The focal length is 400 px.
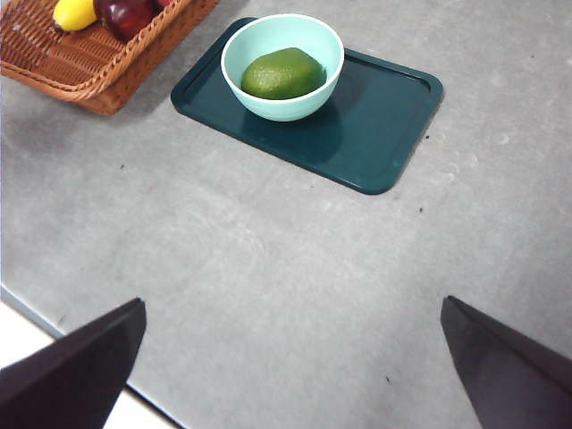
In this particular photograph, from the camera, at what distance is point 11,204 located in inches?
16.05

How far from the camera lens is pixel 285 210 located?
0.383 m

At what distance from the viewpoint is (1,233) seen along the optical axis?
39.2 cm

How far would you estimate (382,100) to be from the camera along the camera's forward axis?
0.434 metres

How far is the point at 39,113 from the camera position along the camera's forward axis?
0.465m

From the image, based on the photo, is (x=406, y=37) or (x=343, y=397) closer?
(x=343, y=397)

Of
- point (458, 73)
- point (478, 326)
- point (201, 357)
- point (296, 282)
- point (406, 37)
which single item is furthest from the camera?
point (406, 37)

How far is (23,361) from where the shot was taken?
0.086 metres

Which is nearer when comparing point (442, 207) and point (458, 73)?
point (442, 207)

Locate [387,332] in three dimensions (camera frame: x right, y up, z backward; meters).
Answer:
(0.075, -0.096, -0.323)

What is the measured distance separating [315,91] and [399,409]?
0.274 meters

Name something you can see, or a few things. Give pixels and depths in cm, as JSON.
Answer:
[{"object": "dark green avocado", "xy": [283, 73], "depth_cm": 39.2}, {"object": "light teal bowl", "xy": [281, 106], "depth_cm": 37.6}]

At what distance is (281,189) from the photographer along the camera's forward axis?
39.5 centimetres

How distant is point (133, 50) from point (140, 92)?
6.5 centimetres

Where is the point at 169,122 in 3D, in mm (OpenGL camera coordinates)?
(-136, 100, -446)

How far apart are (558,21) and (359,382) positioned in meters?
0.474

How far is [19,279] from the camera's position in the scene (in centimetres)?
36.8

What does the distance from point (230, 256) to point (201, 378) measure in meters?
0.102
